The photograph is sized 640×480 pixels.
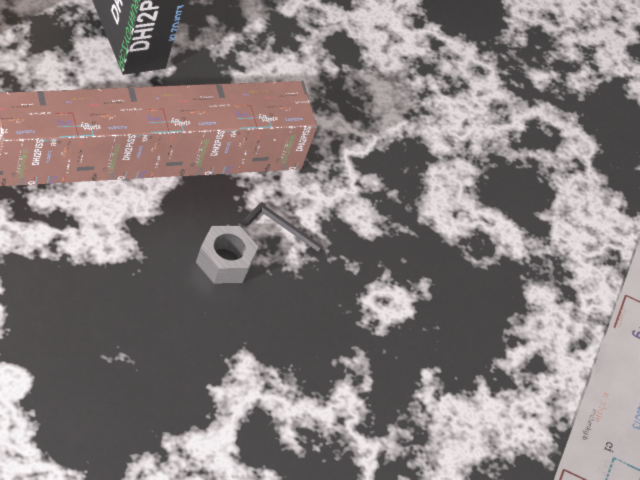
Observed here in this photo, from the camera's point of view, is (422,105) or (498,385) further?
(422,105)

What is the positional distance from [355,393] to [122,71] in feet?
0.907

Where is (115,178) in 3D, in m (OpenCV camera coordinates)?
(-0.131, -0.039, 1.256)

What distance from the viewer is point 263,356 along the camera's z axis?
1.207 m

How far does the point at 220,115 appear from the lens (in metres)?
1.248

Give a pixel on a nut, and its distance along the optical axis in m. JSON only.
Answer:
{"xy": [231, 243], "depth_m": 1.242}

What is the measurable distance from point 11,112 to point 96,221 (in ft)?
0.287

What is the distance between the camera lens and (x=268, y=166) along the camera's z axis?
4.223 ft

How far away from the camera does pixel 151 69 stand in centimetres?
131.7

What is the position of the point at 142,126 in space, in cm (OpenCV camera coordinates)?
(-11.1, -7.1, 122.7)

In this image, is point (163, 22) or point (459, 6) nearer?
point (163, 22)

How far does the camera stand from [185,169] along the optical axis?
49.88 inches

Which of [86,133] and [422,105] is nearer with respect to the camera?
[86,133]

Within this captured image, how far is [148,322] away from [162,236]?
6.6 cm

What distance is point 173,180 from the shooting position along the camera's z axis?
1.270 metres

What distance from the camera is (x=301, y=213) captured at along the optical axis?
1.279 metres

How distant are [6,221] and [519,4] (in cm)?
43.8

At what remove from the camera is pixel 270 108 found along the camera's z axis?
1.261 metres
